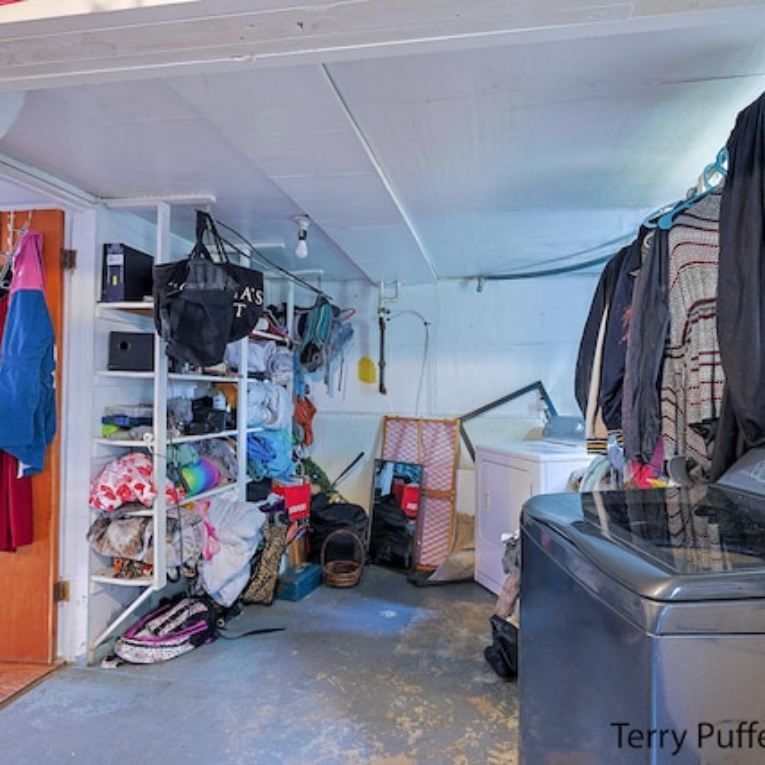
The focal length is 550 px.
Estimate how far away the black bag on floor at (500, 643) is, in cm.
221.5
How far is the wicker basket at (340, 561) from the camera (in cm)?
340.6
